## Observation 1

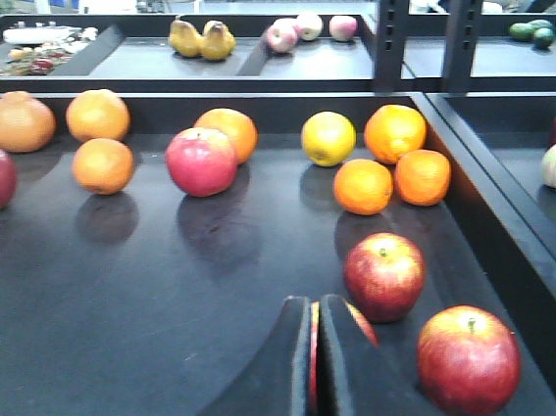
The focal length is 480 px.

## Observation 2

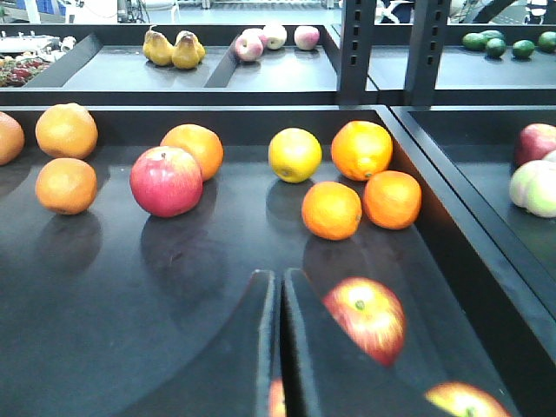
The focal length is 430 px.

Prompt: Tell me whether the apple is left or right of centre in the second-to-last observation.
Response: right

